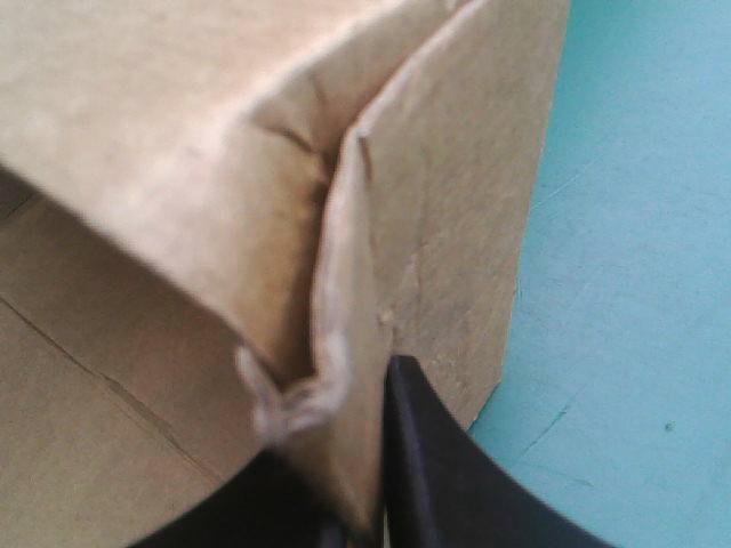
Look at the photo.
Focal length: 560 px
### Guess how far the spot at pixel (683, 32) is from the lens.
Relative to the camera, the spot at pixel (683, 32) sits at a depth of 29.4 centimeters.

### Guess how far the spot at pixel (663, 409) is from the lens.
Relative to the camera, the spot at pixel (663, 409) sits at a depth of 21.4 centimeters.

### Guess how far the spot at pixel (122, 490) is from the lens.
Relative to the camera, the spot at pixel (122, 490) sits at a depth of 23.5 centimeters.

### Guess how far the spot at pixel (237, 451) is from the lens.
Relative to the camera, the spot at pixel (237, 451) sits at a depth of 23.3 centimeters.

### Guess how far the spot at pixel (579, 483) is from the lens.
Relative to the camera, the spot at pixel (579, 483) sits at a depth of 20.9 centimeters.

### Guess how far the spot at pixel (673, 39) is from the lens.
Relative to the camera, the spot at pixel (673, 39) sits at a depth of 29.3 centimeters.

